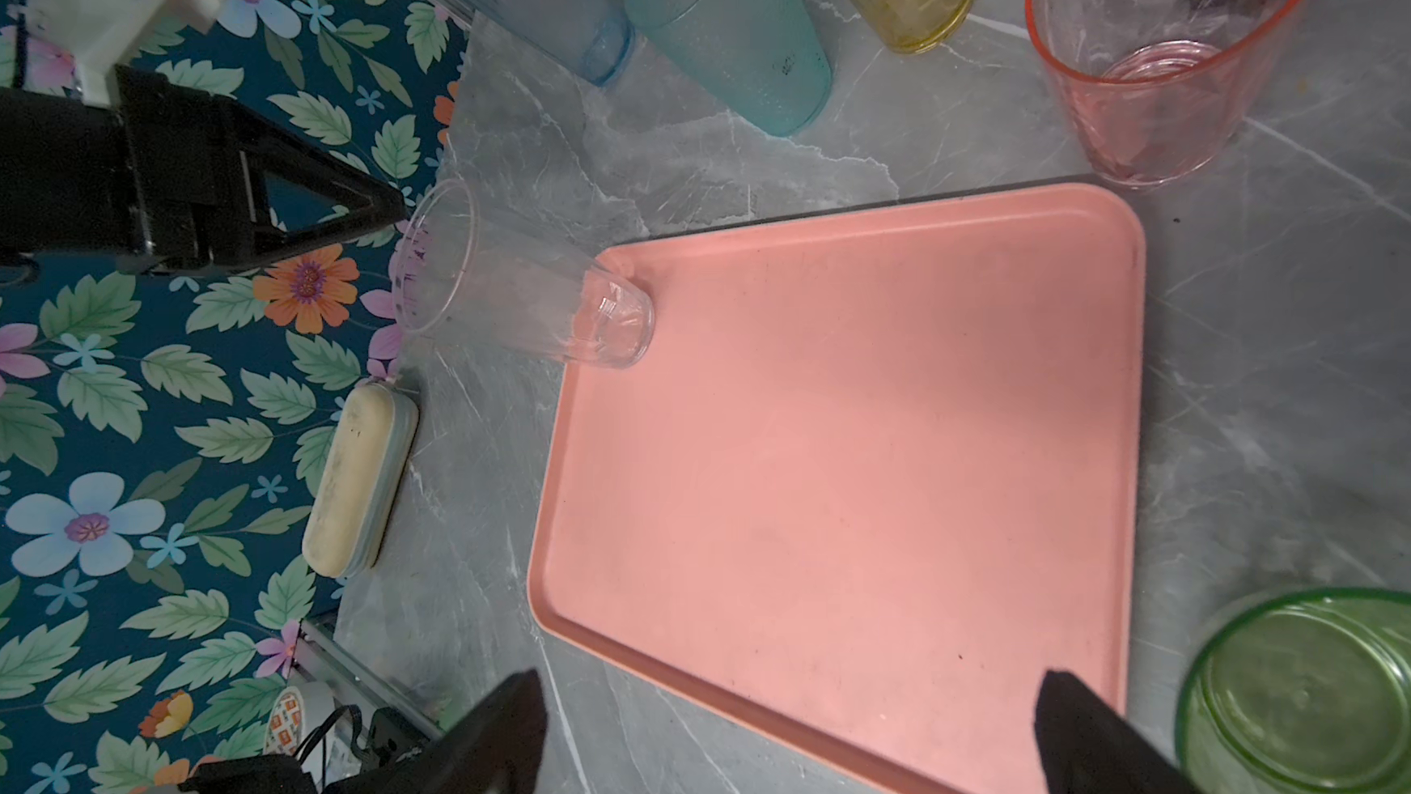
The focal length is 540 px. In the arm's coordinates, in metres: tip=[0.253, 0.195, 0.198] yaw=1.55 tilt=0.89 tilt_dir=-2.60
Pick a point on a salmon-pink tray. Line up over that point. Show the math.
Salmon-pink tray: at (857, 468)
Going straight down, the gripper lands at: (1003, 610)
Error right in the picture ≈ -0.068 m
Error up in the picture ≈ 0.065 m
Picture right, in the arm's axes = (cos(yaw), sin(yaw)) = (cos(1.55), sin(1.55)) = (0.021, 1.000)
Picture up, in the arm's axes = (-sin(yaw), cos(yaw)) = (-1.000, 0.021)
Move = error right × picture right + error up × picture up = -0.068 × (0.021, 1.000) + 0.065 × (-1.000, 0.021) = (-0.066, -0.067) m
Target = tip + move = (0.253, 0.195) + (-0.066, -0.067) = (0.187, 0.128) m
Distance to move = √((-0.066)² + (-0.067)²) = 0.094 m
Lined up already (within 0.02 m)? 0.094 ≥ 0.02, so no
